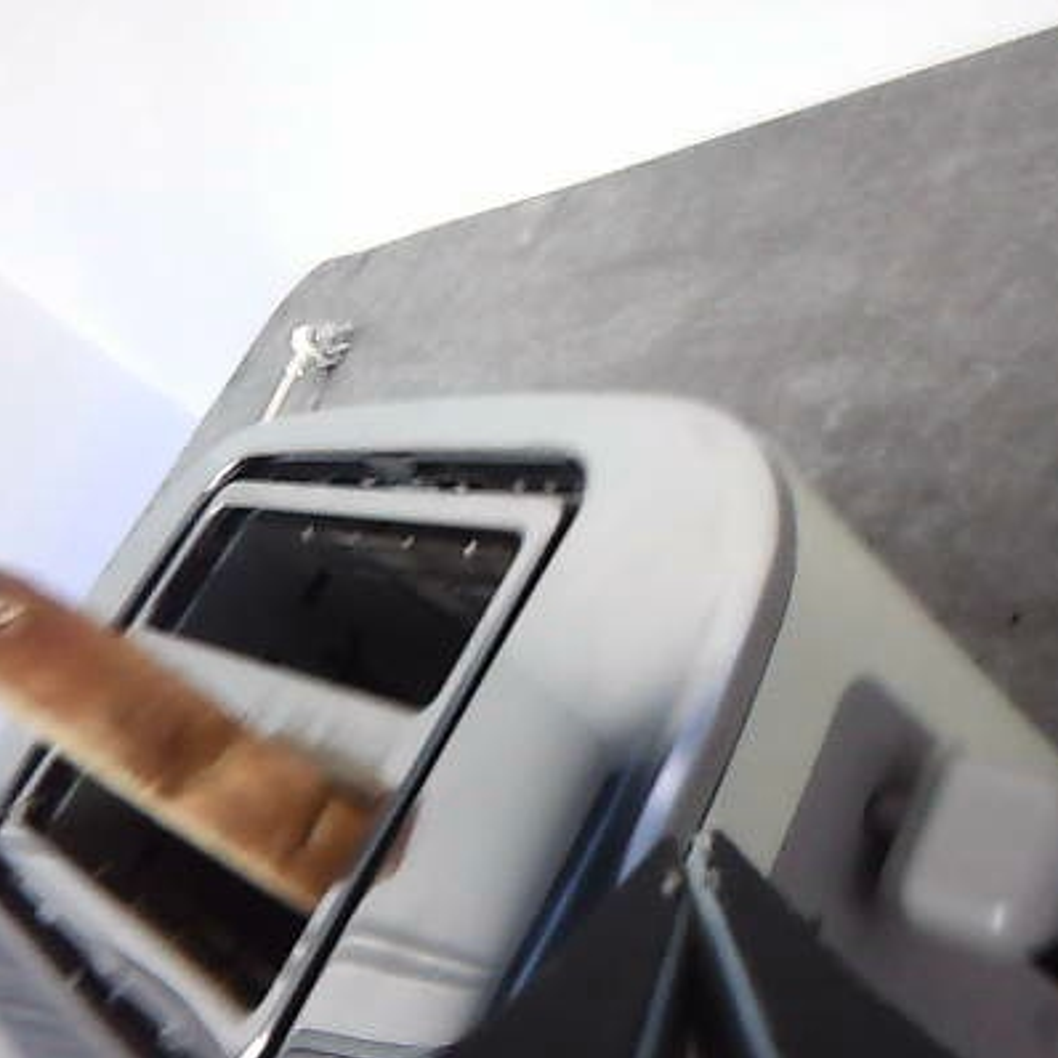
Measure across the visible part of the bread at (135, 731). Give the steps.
True size: about 2.1 cm
Edge pixels: (102, 782), (174, 673)
Size in pixels = sqrt((174 - 102)^2 + (782 - 673)^2) = 131 px
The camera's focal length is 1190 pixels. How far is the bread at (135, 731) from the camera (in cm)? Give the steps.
Distance from the camera = focal length * true size / size in pixels = 1190 * 2.1 / 131 = 19.1 cm
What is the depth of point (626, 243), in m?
0.659
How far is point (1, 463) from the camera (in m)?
1.151
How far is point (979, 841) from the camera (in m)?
0.176
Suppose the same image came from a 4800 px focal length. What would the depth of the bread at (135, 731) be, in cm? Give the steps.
Distance from the camera = focal length * true size / size in pixels = 4800 * 2.1 / 131 = 76.9 cm
